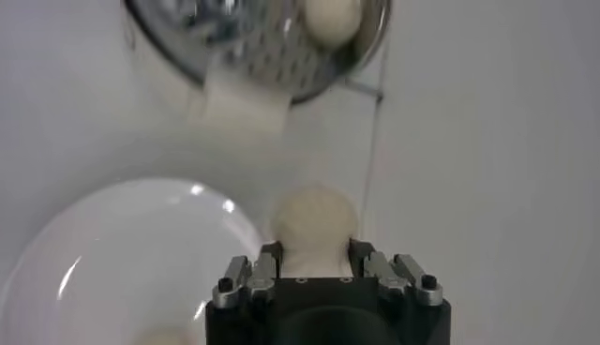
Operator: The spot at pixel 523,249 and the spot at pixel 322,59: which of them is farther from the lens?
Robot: the spot at pixel 523,249
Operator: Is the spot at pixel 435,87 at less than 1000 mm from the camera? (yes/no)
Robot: yes
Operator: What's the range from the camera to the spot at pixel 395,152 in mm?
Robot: 604 mm
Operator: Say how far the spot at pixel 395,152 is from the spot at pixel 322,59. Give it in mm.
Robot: 288 mm
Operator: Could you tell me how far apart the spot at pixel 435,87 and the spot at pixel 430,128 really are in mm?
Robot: 80 mm
